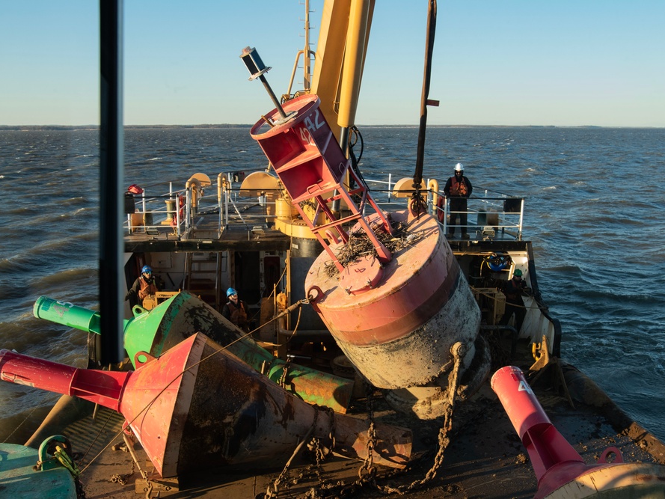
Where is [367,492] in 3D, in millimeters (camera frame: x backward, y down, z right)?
(-7328, 2914, 420)

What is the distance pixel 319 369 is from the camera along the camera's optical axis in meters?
10.5

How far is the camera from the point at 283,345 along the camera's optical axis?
393 inches

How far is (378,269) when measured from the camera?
24.0 feet

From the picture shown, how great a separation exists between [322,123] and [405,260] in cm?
195

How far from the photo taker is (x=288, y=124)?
698cm

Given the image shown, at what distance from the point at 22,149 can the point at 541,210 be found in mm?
42620

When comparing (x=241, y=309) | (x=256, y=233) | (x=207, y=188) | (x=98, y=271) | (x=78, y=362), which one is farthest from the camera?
(x=207, y=188)

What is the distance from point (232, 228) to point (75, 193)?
11.7 m

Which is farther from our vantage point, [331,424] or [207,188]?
[207,188]

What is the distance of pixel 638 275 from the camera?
27197 mm

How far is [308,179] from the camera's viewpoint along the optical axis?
7616mm

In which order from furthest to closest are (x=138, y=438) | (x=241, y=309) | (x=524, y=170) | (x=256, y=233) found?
(x=524, y=170) > (x=256, y=233) > (x=241, y=309) > (x=138, y=438)

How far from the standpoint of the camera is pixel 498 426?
351 inches

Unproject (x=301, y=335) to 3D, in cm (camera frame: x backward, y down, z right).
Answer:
(-1033, 146, -52)

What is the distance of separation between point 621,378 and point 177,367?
14077mm

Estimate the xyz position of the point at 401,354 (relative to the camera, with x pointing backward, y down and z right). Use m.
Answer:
(-7.28, 1.25, 0.82)

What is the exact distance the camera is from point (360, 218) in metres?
7.40

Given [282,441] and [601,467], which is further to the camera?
[282,441]

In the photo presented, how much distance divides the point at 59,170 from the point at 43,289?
23.9 m

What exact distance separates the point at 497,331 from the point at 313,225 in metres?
4.20

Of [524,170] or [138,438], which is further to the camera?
[524,170]

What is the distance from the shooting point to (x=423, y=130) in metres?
9.22
